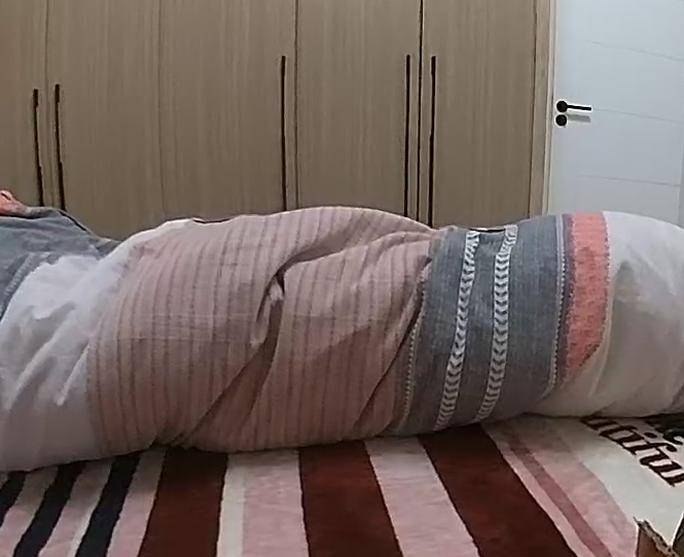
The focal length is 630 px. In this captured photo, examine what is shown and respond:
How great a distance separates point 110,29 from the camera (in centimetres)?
194.4

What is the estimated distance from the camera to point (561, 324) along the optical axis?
0.587m

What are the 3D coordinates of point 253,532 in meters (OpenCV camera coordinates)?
(-0.081, 0.215, 0.511)

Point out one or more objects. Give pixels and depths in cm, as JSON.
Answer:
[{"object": "rolled striped duvet", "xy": [284, 331], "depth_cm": 60.9}, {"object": "wardrobe", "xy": [273, 22], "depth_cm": 199.5}]

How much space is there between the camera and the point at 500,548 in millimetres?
450

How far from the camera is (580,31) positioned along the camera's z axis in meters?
2.587

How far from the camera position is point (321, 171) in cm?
212.5

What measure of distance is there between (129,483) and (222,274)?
0.793 ft

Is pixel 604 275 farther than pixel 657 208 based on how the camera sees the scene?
No

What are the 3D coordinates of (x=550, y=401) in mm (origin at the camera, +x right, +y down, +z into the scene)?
(218, 125, 625)

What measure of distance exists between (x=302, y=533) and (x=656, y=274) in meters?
0.434

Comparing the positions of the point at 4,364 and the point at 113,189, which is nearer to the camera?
the point at 4,364

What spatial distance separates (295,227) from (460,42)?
1.640m

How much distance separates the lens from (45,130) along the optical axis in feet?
6.538

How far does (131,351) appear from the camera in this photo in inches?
22.55

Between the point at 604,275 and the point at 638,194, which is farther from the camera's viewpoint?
the point at 638,194

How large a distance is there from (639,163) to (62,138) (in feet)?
8.091

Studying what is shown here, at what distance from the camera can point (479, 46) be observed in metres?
2.070
